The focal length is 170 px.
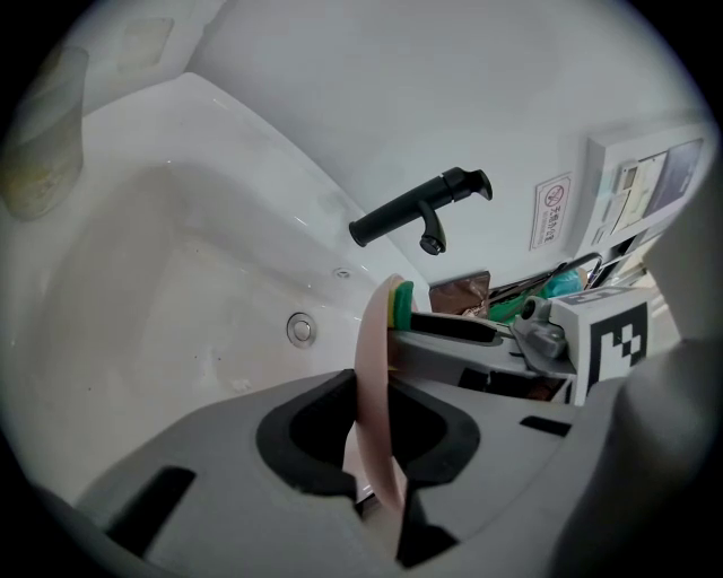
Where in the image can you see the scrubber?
(400, 301)

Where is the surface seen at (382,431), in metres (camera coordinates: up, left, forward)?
(-0.082, -0.011, 0.079)

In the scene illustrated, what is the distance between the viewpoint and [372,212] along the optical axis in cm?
24.5

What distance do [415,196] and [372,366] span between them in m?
0.210

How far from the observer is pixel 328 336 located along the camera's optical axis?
0.321 metres

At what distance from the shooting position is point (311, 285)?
0.283 m

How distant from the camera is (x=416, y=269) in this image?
1.548ft

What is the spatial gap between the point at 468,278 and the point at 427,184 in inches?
16.73

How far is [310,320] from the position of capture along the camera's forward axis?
29.9 centimetres

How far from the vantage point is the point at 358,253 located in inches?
10.58

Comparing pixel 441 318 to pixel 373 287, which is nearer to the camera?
pixel 441 318

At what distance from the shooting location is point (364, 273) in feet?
0.901

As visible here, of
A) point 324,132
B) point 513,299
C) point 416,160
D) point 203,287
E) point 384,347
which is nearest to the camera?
point 384,347

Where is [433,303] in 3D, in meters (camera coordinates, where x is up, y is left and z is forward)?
(-0.051, -0.241, 0.553)

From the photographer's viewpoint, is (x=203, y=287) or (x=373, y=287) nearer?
(x=203, y=287)

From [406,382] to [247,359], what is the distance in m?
0.206

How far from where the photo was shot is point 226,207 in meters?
0.148

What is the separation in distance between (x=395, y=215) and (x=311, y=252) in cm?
12.8
